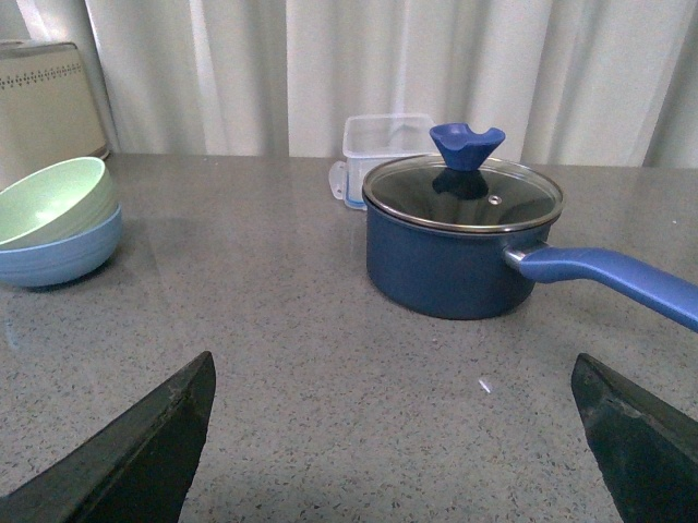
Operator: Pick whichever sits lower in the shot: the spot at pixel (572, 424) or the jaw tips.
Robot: the spot at pixel (572, 424)
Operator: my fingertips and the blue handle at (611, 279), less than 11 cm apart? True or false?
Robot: false
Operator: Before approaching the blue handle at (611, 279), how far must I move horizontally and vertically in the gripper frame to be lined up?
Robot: right: 14.5 cm, then down: 6.3 cm
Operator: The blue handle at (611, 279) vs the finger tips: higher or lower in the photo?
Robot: higher
